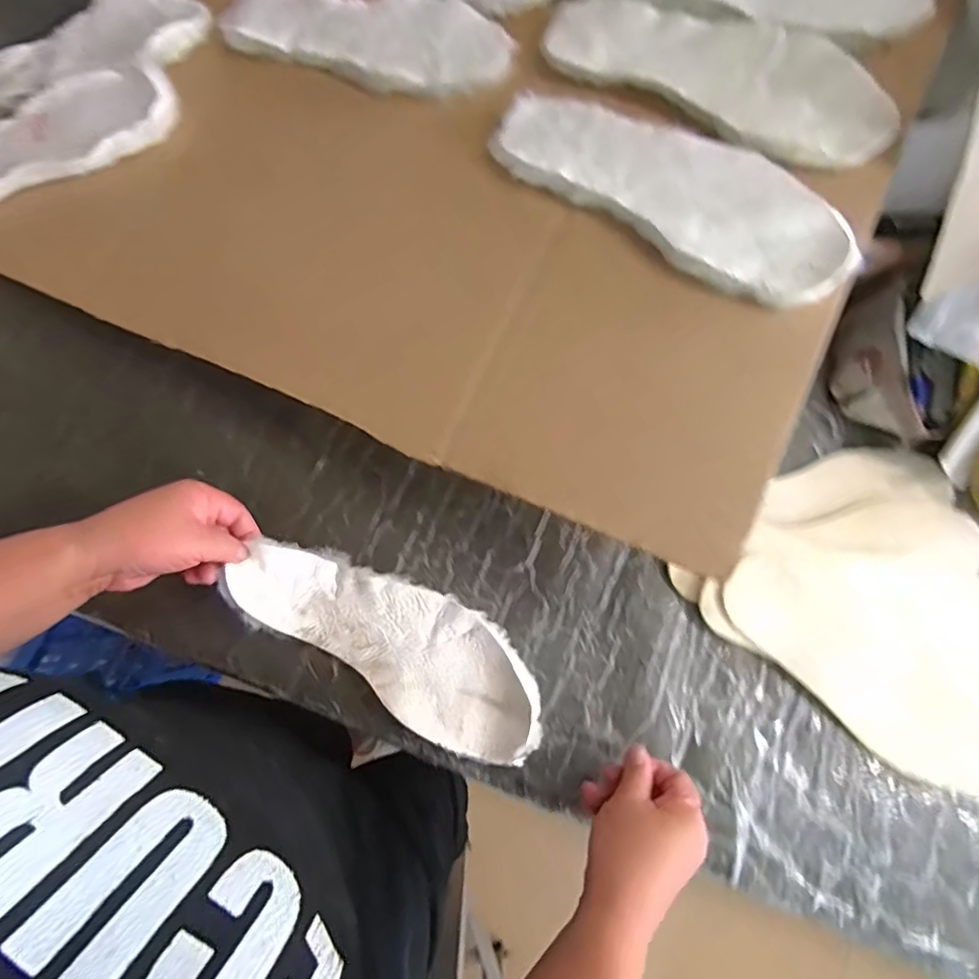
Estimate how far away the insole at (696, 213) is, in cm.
42.5
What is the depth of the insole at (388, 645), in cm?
45.4
